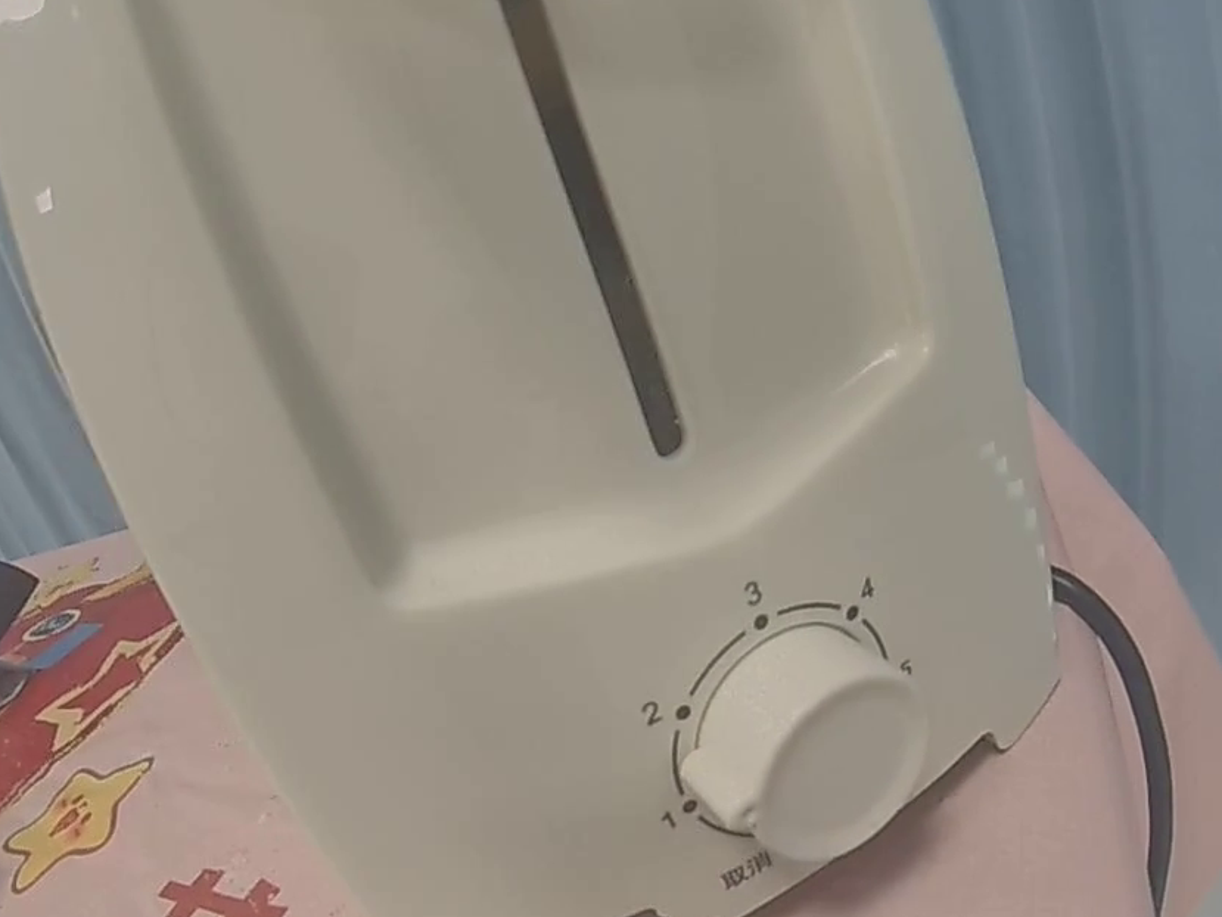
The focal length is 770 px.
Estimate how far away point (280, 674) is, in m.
0.075
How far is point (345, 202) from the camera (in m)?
0.068
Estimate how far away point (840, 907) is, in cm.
11.5
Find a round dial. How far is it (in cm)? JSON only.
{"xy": [801, 736], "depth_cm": 8.6}
